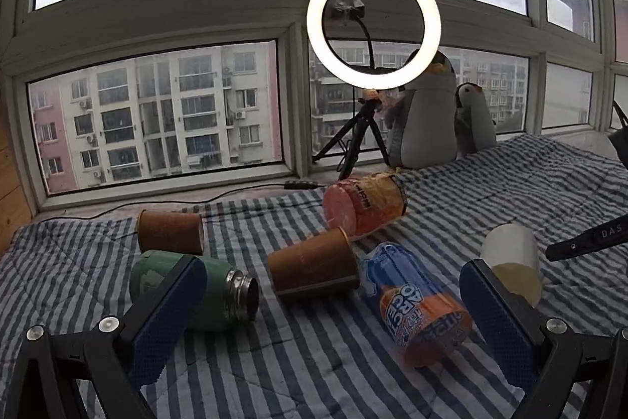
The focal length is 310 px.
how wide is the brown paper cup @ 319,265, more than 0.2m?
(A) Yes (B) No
B
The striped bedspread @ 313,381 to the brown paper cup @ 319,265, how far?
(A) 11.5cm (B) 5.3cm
A
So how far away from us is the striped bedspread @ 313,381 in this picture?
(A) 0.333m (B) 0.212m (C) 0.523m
B
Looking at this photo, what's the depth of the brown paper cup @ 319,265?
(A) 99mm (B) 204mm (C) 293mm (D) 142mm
C
